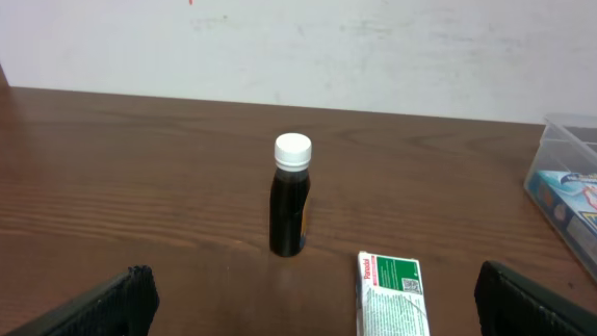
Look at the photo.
[request] To crop this photo so the blue-printed pack stays in but the small dark bottle at (290, 186) is cut off, which side should I trim from, left or right?
[reply] left
[request] If this image loads line by line from the bottom up, which of the blue-printed pack or the white cap at (290, 153) appears on screen first?
[reply] the blue-printed pack
[request] In the camera image, which way should you not move to go from the white cap at (290, 153) toward the blue-printed pack, right or left?
[reply] left
